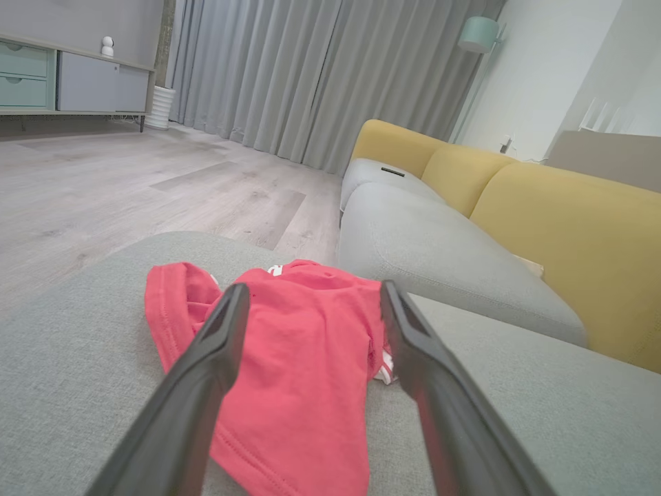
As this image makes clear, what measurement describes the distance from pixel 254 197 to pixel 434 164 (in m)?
1.45

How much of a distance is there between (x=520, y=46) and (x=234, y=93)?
8.722ft

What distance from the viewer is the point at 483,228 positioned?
157.1 cm

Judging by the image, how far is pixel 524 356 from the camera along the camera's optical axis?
439mm

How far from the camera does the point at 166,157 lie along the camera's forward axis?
225.9 cm

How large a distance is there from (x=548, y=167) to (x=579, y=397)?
1252mm

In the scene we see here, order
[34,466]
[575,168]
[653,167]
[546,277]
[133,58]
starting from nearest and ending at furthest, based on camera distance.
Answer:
[34,466] < [546,277] < [653,167] < [575,168] < [133,58]

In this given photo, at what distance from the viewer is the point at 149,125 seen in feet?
9.81

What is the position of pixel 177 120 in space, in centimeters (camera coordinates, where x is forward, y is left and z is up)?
(371.8, 171.7, 143.4)

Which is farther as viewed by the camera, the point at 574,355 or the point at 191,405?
the point at 574,355

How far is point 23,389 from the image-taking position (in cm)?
20.6

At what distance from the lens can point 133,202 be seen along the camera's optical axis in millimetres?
1413

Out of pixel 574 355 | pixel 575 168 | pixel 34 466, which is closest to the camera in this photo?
pixel 34 466

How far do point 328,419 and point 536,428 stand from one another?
228 mm

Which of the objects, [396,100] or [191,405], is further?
[396,100]

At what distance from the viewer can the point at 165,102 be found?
297.3 cm

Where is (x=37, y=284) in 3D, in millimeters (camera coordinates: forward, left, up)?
(806, 756, -92)

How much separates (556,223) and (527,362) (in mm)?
867

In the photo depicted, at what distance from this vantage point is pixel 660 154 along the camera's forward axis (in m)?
1.18

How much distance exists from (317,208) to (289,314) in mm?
2016

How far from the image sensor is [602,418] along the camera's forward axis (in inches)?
14.22

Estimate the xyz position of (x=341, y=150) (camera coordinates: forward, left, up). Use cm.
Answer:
(375.6, -12.0, 106.9)

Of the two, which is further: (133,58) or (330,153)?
(330,153)
